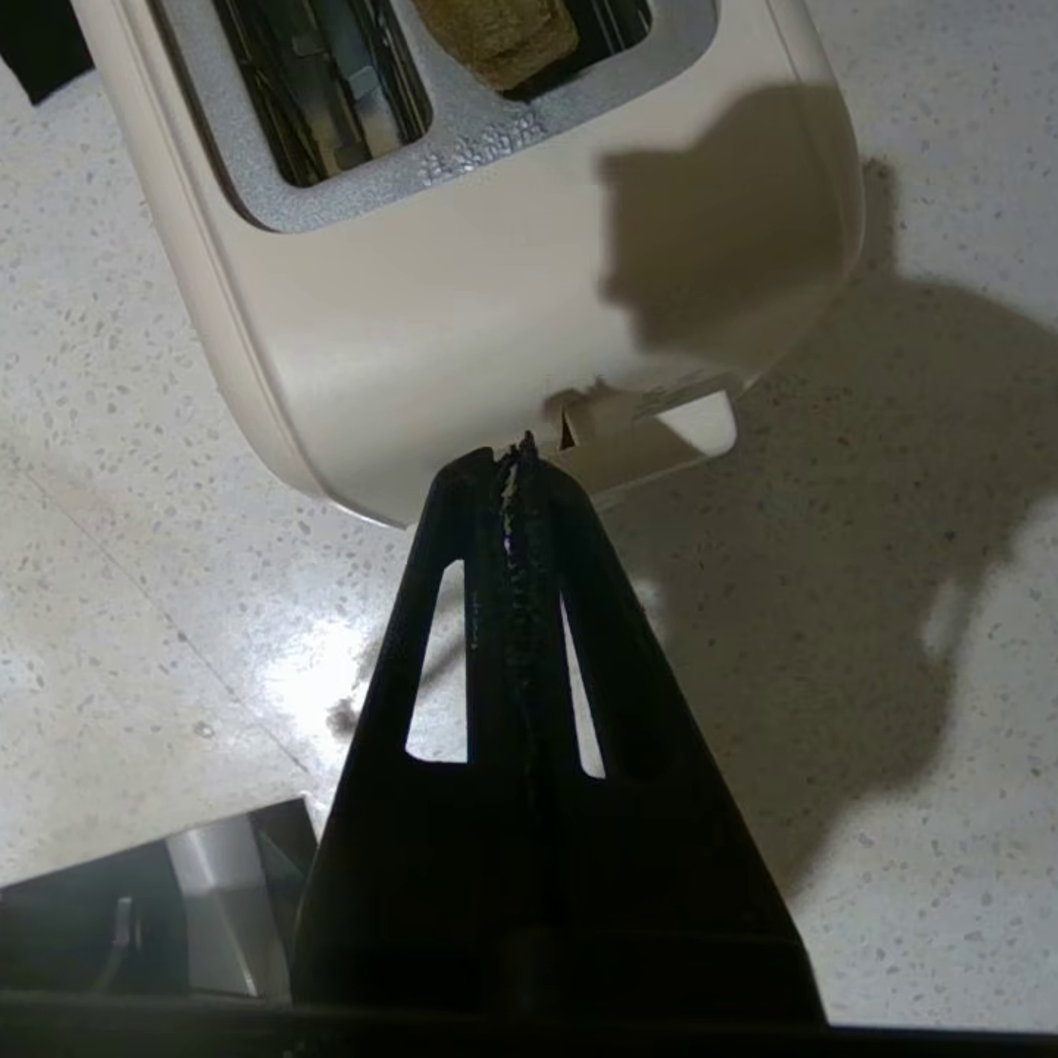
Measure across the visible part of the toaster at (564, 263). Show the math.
Real span ≈ 12.7 cm
Opposite edges: (171, 263), (853, 263)
Span in pixels = 853 - 171 = 682 px
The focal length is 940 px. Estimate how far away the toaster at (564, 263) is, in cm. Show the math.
Distance from the camera = focal length × real span / span in pixels = 940 × 12.7 / 682 = 17.5 cm
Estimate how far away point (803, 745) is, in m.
0.331
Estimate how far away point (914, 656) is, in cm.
32.6
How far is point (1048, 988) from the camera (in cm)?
32.5
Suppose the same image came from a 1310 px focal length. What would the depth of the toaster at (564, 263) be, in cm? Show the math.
Distance from the camera = focal length × real span / span in pixels = 1310 × 12.7 / 682 = 24.4 cm
